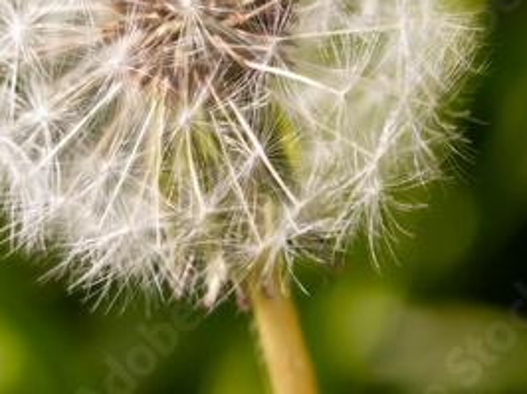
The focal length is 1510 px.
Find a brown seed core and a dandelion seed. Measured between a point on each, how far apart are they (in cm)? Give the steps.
Brown seed core: pixel (199, 24), depth ≈ 11.7 cm
Dandelion seed: pixel (197, 42), depth ≈ 11.6 cm
Difference across the image ≈ 0.1 cm
Depth difference = 11.7 - 11.6 = 0.1 cm
Straight-line distance = √(difference across the image² + depth difference²) = √(0.1² + 0.1²) = 0.1 cm
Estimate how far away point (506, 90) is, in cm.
15.7
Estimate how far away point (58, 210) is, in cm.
12.4
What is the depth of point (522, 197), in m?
0.158
